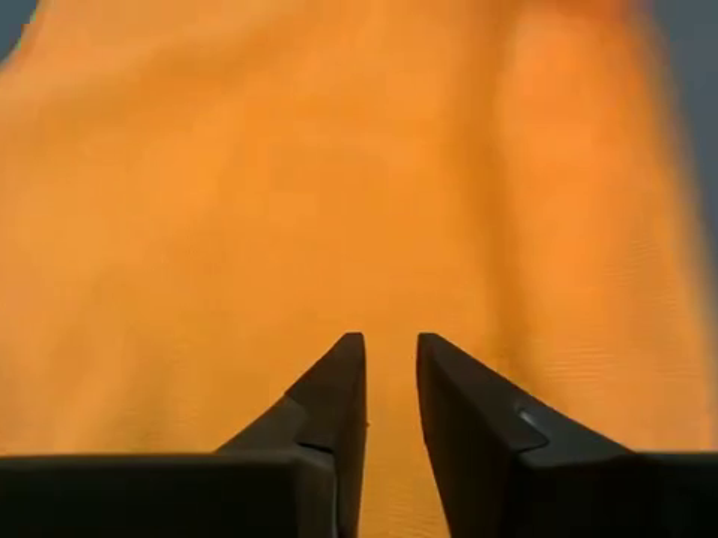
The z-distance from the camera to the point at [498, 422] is 2.6in.
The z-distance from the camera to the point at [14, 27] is 7.9in.
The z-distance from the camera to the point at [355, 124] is 8.1in.
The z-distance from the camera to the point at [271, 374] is 6.4in.
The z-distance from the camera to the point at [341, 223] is 7.4in.
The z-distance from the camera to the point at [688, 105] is 9.4in.
